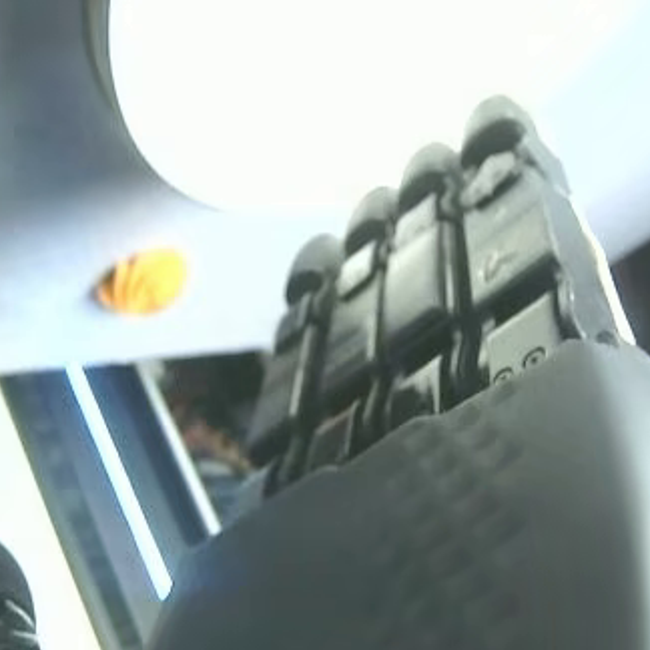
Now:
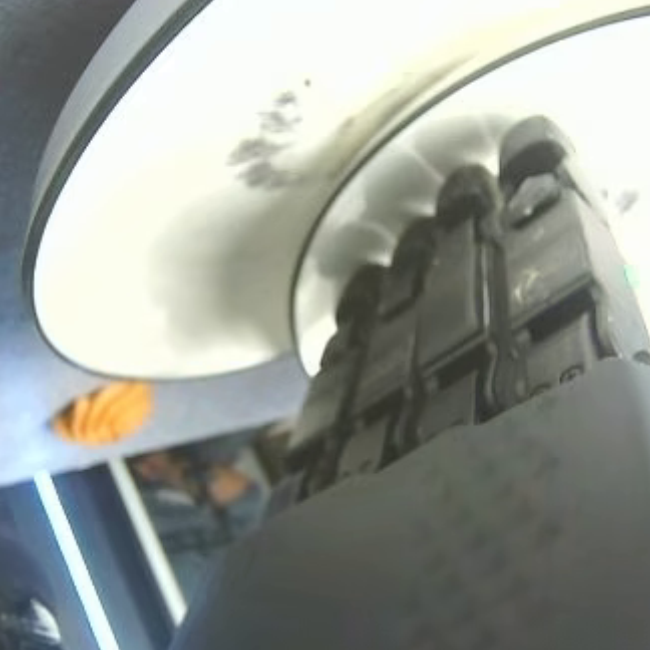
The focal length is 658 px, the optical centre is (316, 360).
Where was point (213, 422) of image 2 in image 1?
[248, 328]
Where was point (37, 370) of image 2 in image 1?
[84, 215]
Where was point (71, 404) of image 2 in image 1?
[112, 269]
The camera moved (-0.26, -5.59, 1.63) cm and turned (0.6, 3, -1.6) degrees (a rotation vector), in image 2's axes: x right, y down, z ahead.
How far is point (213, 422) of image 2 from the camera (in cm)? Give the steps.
Same point in image 1: (248, 328)
Lens distortion: small
Without the rotation = (248, 328) rotated by (-0.6, -3, 1.6) degrees = (214, 332)
Parallax in y = 332 - 422 = -90 px
Pixels from centre = 332 - 360 = -28 px
Depth = (focal length * move down - pixels from centre * move ahead) / parallax = (658 * (-5.59) - (-28) * 1.63) / (-90) = (-3678.22 - (-45.64)) / (-90) = -3632.58 / (-90) = 40.4 cm
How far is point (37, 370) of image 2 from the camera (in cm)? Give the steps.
Same point in image 1: (84, 215)
Lens distortion: small
Without the rotation = (84, 215) rotated by (-0.6, -3, 1.6) degrees = (49, 212)
Parallax in y = 212 - 370 = -158 px
Pixels from centre = 212 - 360 = -148 px
Depth = (focal length * move down - pixels from centre * move ahead) / parallax = (658 * (-5.59) - (-148) * 1.63) / (-158) = (-3678.22 - (-241.24)) / (-158) = -3436.98 / (-158) = 21.8 cm
